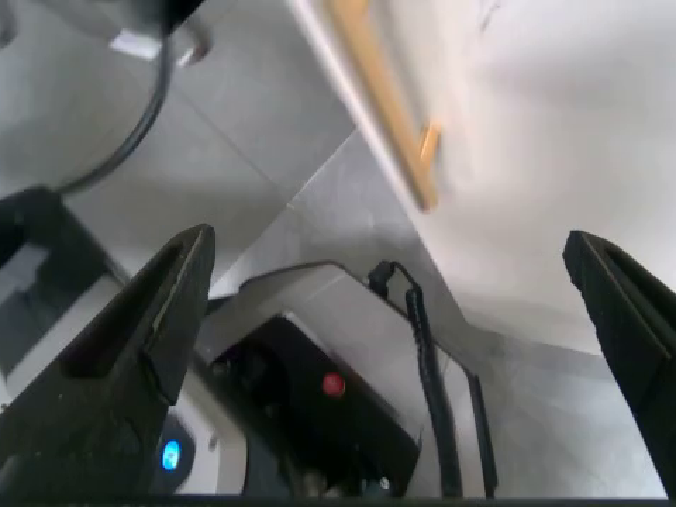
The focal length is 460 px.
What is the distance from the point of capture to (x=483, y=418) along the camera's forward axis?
1.695ft

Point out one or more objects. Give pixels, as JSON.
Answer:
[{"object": "handle", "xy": [383, 97]}]

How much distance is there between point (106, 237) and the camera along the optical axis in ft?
2.582

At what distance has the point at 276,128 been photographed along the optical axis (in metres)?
0.871

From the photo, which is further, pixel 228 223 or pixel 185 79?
pixel 228 223

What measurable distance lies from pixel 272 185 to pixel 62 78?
16.49 inches

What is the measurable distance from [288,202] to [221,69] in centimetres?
33.3

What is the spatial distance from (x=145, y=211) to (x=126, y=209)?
34 millimetres

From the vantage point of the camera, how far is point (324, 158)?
1.001 metres

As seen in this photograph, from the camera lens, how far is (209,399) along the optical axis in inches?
15.59

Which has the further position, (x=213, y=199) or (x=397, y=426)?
(x=213, y=199)

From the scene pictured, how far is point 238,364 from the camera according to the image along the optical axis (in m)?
0.643

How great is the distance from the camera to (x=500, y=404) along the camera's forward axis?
28.10 inches

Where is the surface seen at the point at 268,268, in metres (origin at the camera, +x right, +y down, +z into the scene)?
(-0.145, 0.030, 0.972)

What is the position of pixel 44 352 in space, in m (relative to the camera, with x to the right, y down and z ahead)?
(-0.281, 0.095, 0.454)

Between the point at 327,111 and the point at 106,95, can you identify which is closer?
the point at 106,95

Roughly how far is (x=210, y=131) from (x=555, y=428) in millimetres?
725

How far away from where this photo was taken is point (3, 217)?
0.500 metres
